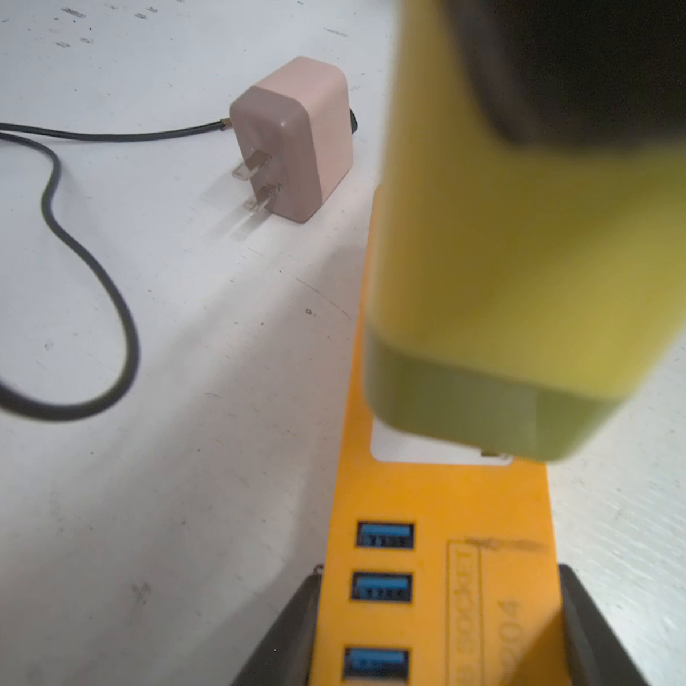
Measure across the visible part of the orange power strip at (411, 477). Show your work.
Physical size ≈ 4.9 cm
Edge pixels: (336, 477), (547, 477)
Size in the image = 547 - 336 = 211 px
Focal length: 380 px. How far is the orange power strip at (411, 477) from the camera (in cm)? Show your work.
Depth = focal length × physical size / size in the image = 380 × 4.9 / 211 = 8.8 cm
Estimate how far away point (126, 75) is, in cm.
24.4
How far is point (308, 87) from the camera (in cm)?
16.0
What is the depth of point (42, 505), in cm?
12.2
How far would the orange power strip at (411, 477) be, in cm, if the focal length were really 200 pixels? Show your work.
Depth = focal length × physical size / size in the image = 200 × 4.9 / 211 = 4.6 cm
